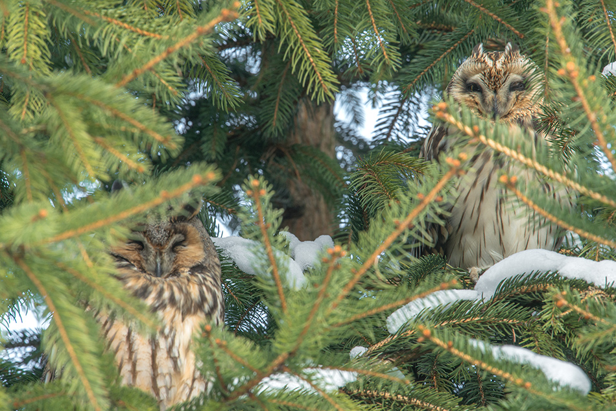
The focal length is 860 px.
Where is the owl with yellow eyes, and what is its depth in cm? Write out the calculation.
Pixel: (480, 187)
Edge pixels: (486, 266), (498, 52)
Size in the image = √((498 - 486)² + (266 - 52)²) = 214 px
Actual size ≈ 25.4 cm
Distance = focal length × actual size / size in the image = 860 × 25.4 / 214 = 102.1 cm
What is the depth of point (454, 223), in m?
1.040
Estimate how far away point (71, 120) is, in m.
0.605
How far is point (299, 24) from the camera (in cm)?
78.1
